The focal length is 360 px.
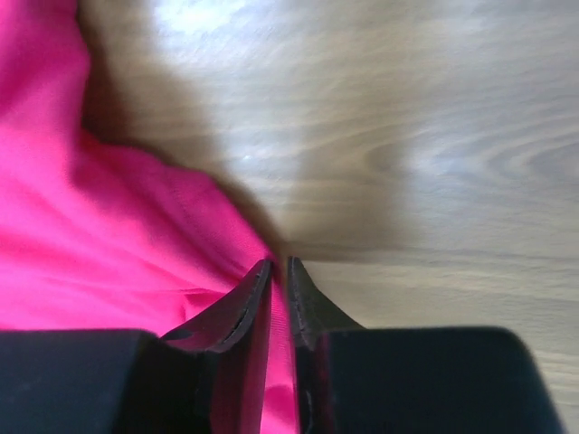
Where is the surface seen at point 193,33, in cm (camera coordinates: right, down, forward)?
(-3.2, -6.1, 11.5)

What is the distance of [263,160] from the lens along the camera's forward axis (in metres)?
0.14

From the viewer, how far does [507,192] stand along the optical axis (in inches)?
4.77

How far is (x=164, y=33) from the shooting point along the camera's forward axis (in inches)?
4.60

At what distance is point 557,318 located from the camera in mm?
146

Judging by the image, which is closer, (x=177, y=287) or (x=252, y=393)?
(x=252, y=393)

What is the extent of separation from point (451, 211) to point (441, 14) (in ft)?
0.21

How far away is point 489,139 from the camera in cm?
11.3

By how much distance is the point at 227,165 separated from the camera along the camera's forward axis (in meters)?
0.14

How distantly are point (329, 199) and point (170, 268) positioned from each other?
0.07 metres

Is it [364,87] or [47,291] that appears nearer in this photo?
[364,87]

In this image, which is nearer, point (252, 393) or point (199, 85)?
point (252, 393)

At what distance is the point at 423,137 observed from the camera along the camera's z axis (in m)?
0.12

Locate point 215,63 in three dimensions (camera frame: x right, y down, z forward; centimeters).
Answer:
(-2.5, -5.2, 11.9)

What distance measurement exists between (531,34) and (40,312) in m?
0.25

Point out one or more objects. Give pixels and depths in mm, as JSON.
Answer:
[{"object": "pink cloth", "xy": [90, 253], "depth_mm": 157}]

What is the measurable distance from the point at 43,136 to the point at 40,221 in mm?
41

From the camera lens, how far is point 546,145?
11.0cm
